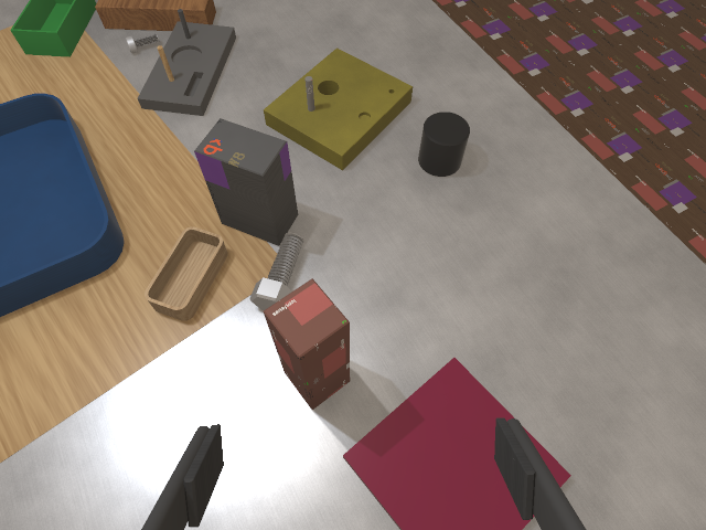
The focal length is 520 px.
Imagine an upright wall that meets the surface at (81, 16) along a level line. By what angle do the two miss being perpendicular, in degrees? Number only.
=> 90
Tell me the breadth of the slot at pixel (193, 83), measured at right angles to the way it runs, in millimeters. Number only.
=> 9
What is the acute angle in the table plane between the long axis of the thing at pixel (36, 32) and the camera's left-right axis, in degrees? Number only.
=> 85
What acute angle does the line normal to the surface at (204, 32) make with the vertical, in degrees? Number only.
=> 0
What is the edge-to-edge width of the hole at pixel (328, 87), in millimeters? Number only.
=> 19
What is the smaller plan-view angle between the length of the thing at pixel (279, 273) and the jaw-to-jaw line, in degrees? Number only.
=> 74
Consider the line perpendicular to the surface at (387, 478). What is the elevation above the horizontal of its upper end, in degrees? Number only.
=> 90
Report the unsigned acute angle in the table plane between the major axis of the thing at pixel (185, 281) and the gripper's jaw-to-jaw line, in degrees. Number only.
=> 69
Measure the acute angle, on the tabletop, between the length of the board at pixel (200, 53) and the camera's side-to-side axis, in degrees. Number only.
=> 81
